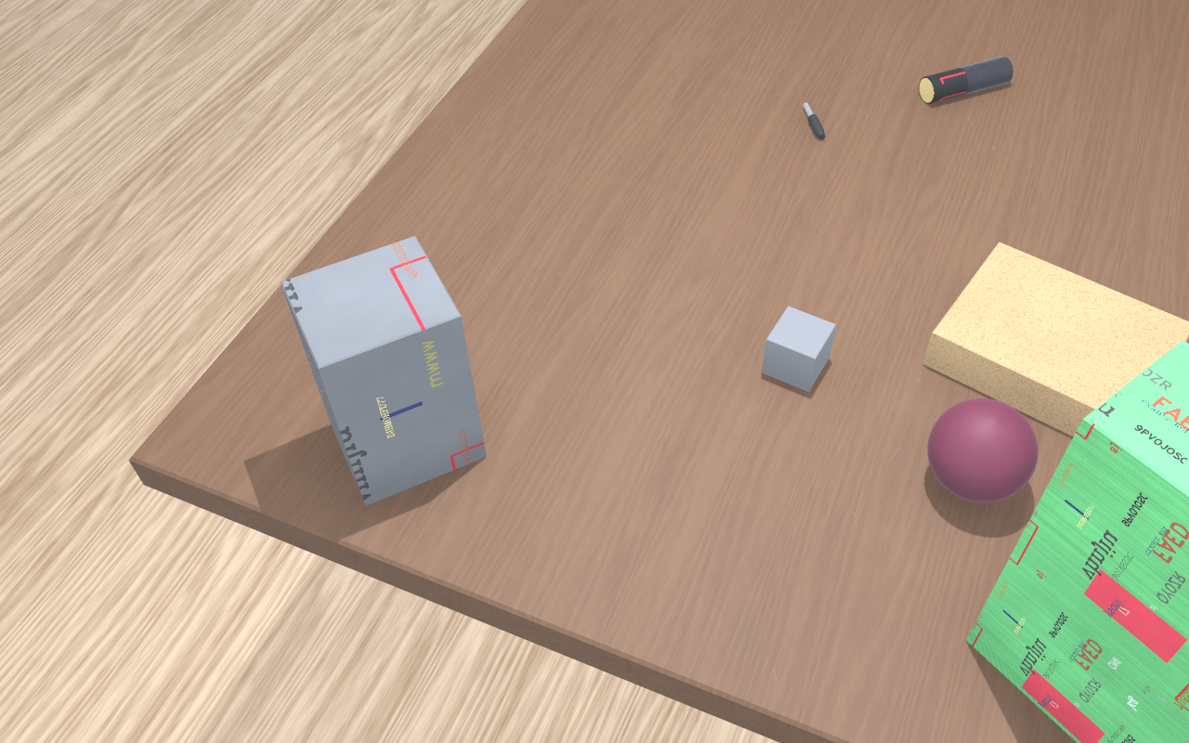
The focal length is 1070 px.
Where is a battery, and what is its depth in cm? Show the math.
Position in the image: (965, 80)
Edges: (920, 91), (1013, 67)
Size in pixels = √((1013 − 920)² + (91 − 67)²) = 96 px
Physical size ≈ 7.5 cm
Distance from the camera = focal length × physical size ÷ size in pixels = 1070 × 7.5 ÷ 96 = 83.6 cm
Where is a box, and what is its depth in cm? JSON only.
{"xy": [389, 367], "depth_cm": 53.4}
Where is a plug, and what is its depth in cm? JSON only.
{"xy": [815, 123], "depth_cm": 80.5}
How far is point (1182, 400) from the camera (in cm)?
40.5
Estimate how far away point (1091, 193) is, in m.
0.757
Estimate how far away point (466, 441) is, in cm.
60.5
